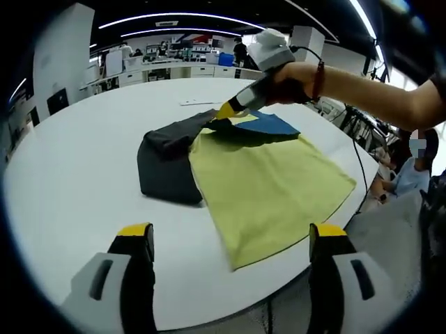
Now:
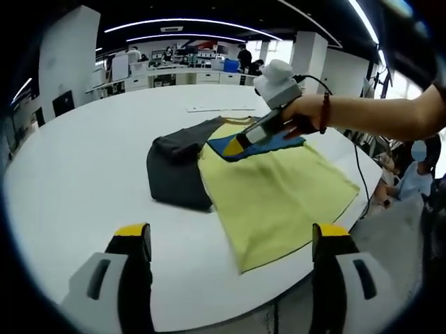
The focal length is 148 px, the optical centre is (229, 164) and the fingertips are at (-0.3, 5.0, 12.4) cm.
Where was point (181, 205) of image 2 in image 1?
[171, 200]
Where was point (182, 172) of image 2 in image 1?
[172, 167]
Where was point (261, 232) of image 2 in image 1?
[254, 227]
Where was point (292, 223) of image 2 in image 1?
[285, 217]
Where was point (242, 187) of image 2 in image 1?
[234, 181]
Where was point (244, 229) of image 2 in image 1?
[236, 224]
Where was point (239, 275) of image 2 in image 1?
[231, 272]
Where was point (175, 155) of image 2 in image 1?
[167, 148]
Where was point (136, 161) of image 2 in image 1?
[128, 157]
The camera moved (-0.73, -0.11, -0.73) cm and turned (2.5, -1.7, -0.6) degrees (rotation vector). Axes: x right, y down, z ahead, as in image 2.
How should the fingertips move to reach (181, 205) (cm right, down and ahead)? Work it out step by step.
Match in image 1: (171, 200)
Lens distortion: small
Without the rotation = (171, 200) rotated by (-2.5, 1.7, 0.6) degrees = (175, 206)
Parallax in x = 175 − 181 = -6 px, too small to triangulate
Estimated depth ≈ 21.9 cm
Right of the camera ≈ -7.7 cm
Down from the camera ≈ 6.5 cm
Offset = (right, down, depth) − fingertips = (-7.7, 6.5, 21.9) − (-0.3, 5.0, 12.4) = (-7.4, 1.5, 9.5) cm
Between the fingers? no
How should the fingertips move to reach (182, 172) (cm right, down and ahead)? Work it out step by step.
Match in image 1: (172, 167)
Lens distortion: small
Without the rotation = (172, 167) rotated by (-2.5, 1.7, 0.6) degrees = (177, 173)
Parallax in x = 177 − 182 = -5 px, too small to triangulate
Estimated depth ≈ 26.9 cm
Right of the camera ≈ -9.0 cm
Down from the camera ≈ 1.5 cm
Offset = (right, down, depth) − fingertips = (-9.0, 1.5, 26.9) − (-0.3, 5.0, 12.4) = (-8.7, -3.5, 14.5) cm
Between the fingers? no
